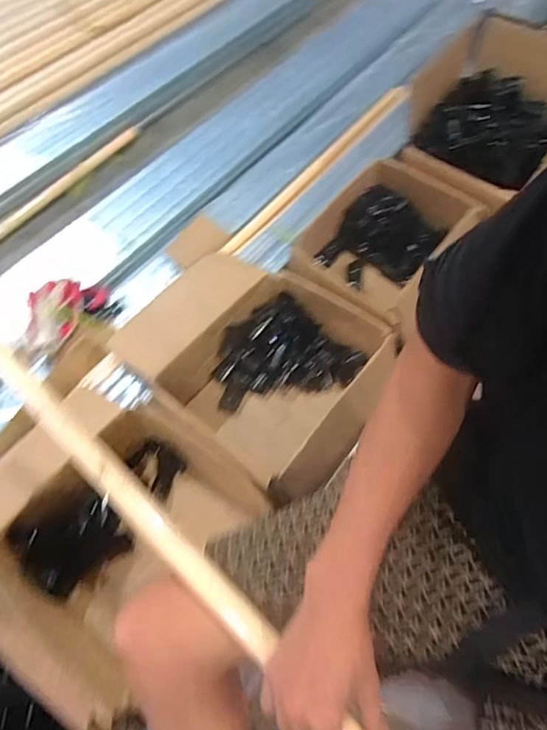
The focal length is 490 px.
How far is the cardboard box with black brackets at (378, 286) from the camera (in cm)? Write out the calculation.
Opposite edges: (426, 175), (343, 298)
Actual size ≈ 31.0 cm
Size in the image = √((426 − 343)² + (298 − 175)²) = 148 px
Distance = focal length × actual size / size in the image = 490 × 31.0 / 148 = 102.6 cm
